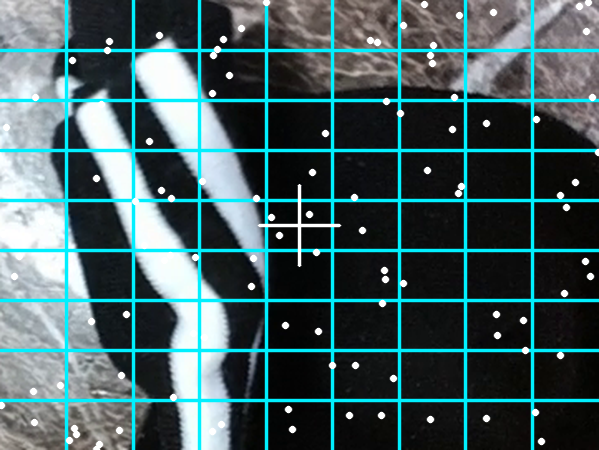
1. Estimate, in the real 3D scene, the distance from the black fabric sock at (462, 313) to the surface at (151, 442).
roughly 52 mm
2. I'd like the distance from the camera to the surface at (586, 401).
Approximately 95 mm.
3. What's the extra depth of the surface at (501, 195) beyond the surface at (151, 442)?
24 mm, approximately.
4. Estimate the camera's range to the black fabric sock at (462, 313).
It's roughly 90 mm from the lens.
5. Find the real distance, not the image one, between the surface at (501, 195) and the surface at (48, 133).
Straight line: 73 mm.
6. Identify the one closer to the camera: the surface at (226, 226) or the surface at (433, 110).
The surface at (226, 226), by the look of it.
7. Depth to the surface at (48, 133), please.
Estimated at 83 mm.
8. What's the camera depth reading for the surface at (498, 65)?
Its depth is about 88 mm.
